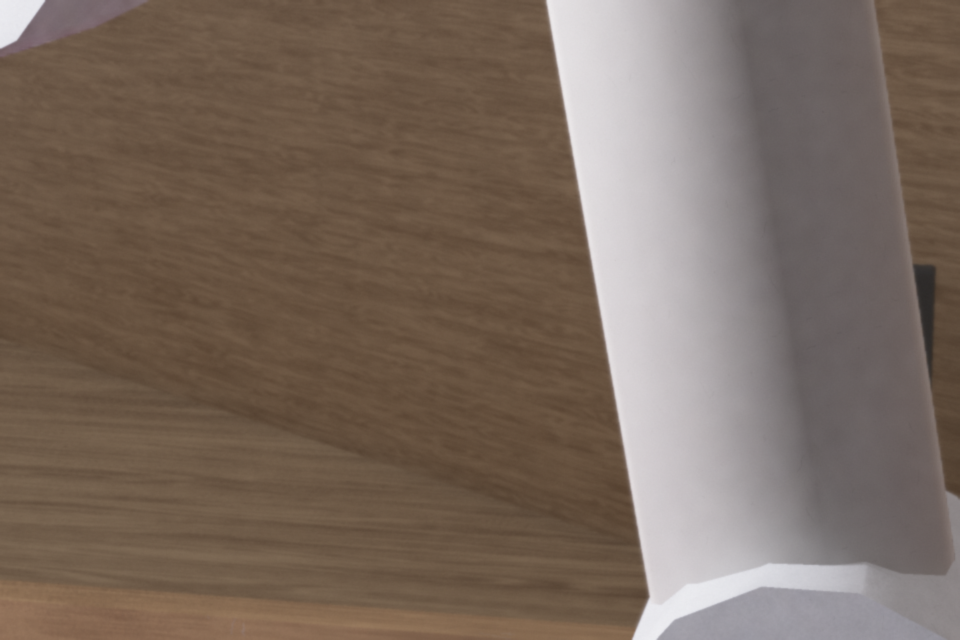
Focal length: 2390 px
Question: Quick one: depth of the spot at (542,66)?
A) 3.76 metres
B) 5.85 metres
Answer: A

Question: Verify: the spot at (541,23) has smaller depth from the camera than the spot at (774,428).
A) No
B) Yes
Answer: A

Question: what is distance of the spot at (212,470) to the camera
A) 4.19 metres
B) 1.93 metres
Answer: A

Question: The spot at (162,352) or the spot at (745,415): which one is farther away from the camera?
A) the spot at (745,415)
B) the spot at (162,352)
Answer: B

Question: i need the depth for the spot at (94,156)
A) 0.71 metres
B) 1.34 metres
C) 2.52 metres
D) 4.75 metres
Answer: D

